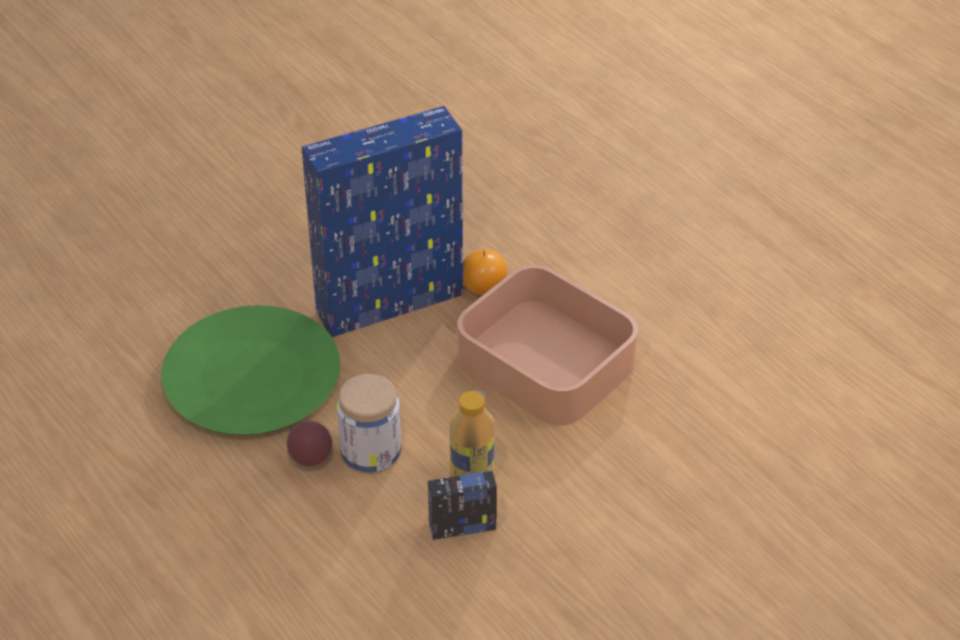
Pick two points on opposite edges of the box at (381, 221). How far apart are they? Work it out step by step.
Physical size ≈ 20.5 cm
Opposite edges: (308, 228), (462, 214)
Size in pixels = √((462 − 308)² + (228 − 214)²) = 155 px
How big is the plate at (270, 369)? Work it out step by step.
Physical size ≈ 23.0 cm
Opposite edges: (162, 369), (339, 369)
Size in pixels = 339 − 162 = 177 px
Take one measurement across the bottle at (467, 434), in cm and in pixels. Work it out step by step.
Physical size ≈ 5.2 cm
Opposite edges: (449, 434), (493, 434)
Size in pixels = 493 − 449 = 44 px
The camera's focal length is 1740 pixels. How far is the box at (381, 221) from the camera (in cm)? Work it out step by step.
Distance = focal length × physical size ÷ size in pixels = 1740 × 20.5 ÷ 155 = 230.1 cm
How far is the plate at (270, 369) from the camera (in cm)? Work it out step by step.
Distance = focal length × physical size ÷ size in pixels = 1740 × 23.0 ÷ 177 = 226.1 cm
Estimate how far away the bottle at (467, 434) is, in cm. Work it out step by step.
Distance = focal length × physical size ÷ size in pixels = 1740 × 5.2 ÷ 44 = 205.6 cm
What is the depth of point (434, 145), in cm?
218.2
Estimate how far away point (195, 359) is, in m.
2.289
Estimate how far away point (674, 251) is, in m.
2.453
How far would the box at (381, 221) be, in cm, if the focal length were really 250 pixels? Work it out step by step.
Distance = focal length × physical size ÷ size in pixels = 250 × 20.5 ÷ 155 = 33.1 cm
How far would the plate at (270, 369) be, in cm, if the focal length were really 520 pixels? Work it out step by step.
Distance = focal length × physical size ÷ size in pixels = 520 × 23.0 ÷ 177 = 67.6 cm
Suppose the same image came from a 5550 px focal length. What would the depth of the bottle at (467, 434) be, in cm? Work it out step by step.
Distance = focal length × physical size ÷ size in pixels = 5550 × 5.2 ÷ 44 = 655.9 cm
